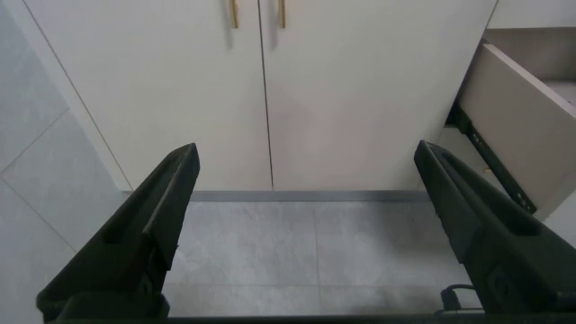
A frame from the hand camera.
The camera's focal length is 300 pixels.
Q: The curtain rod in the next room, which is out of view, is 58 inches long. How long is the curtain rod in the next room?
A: The curtain rod in the next room is 58 inches long.
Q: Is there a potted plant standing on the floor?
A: No, there isn't.
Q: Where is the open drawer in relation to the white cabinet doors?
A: The open drawer is to the right of the white cabinet doors.
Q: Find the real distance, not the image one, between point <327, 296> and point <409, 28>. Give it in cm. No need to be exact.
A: 63 cm
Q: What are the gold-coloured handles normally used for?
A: Pulling the cabinet doors open.
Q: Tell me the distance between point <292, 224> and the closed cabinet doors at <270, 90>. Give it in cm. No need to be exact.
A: 46 cm
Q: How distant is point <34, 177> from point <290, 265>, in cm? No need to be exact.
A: 61 cm
